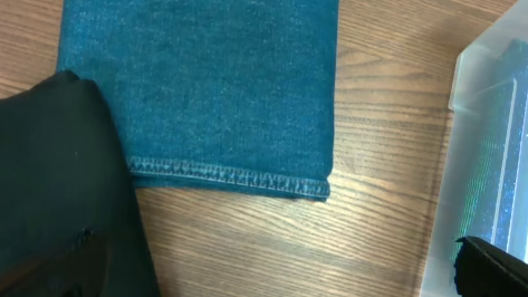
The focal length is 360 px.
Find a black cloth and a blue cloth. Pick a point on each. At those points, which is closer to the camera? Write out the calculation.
Black cloth: at (29, 176), depth ≈ 23.1 cm
Blue cloth: at (201, 7), depth ≈ 29.0 cm
Comparison: 23.1 < 29.0
Closer to the camera: black cloth
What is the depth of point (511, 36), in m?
0.265
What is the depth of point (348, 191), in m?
0.325
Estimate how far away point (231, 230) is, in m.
0.304
